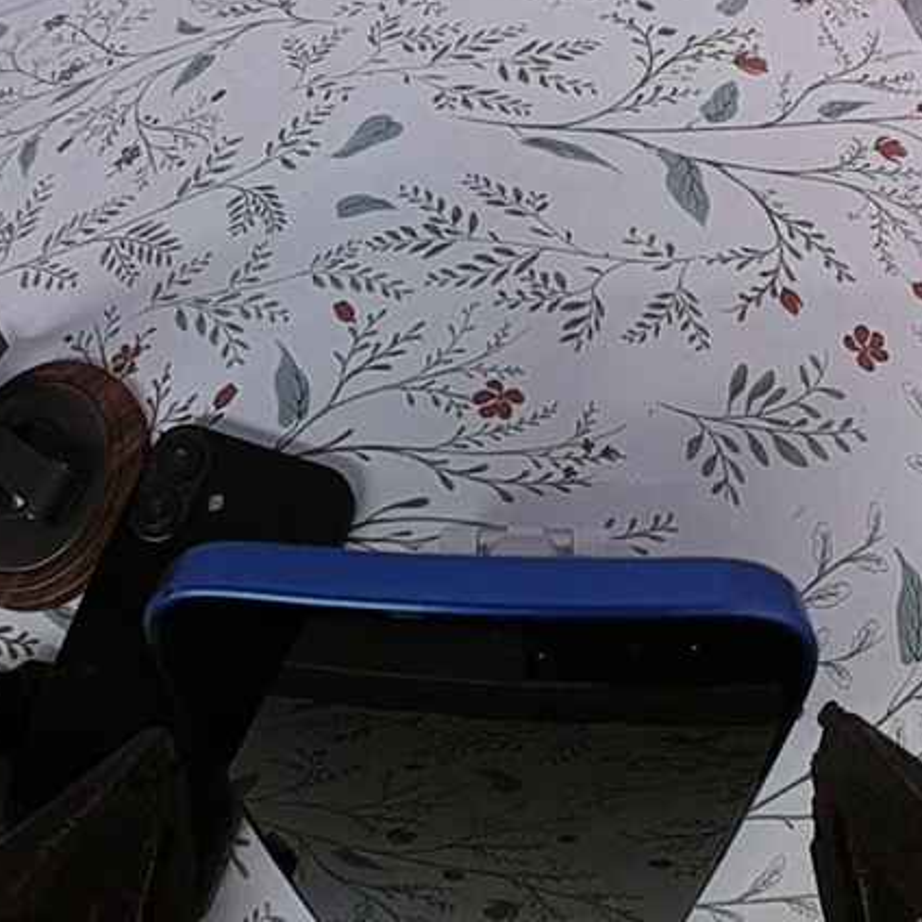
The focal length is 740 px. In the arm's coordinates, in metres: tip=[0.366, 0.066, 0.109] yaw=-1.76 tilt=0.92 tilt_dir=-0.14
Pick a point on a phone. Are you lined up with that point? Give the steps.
Phone: at (483, 736)
Going straight down, the gripper lands at: (499, 774)
Offset right in the picture ≈ 0.000 m
Offset up in the picture ≈ 0.005 m
Picture right, in the arm's axes = (cos(yaw), sin(yaw)) = (cos(-1.76), sin(-1.76)) = (-0.188, -0.982)
Picture up, in the arm's axes = (-sin(yaw), cos(yaw)) = (0.982, -0.188)
Move = offset right · picture right + offset up · picture up = 0.000 · (-0.188, -0.982) + 0.005 · (0.982, -0.188) = (0.005, -0.001) m
New position = tip + move = (0.366, 0.066) + (0.005, -0.001) = (0.371, 0.065) m
Distance to move = √(0.005² + (-0.001)²) = 0.005 m
Lined up (within 0.02 m)? 0.005 < 0.02, so yes
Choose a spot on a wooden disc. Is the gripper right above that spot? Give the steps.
Wooden disc: at (55, 583)
Going straight down, the gripper lands at: (499, 774)
Offset right in the picture ≈ -0.148 m
Offset up in the picture ≈ 0.047 m
Picture right, in the arm's axes = (cos(yaw), sin(yaw)) = (cos(-1.76), sin(-1.76)) = (-0.188, -0.982)
Picture up, in the arm's axes = (-sin(yaw), cos(yaw)) = (0.982, -0.188)
Move = offset right · picture right + offset up · picture up = -0.148 · (-0.188, -0.982) + 0.047 · (0.982, -0.188) = (0.074, 0.136) m
New position = tip + move = (0.366, 0.066) + (0.074, 0.136) = (0.440, 0.202) m
Distance to move = √(0.074² + 0.136²) = 0.155 m
Lined up (within 0.02 m)? 0.155 ≥ 0.02, so no
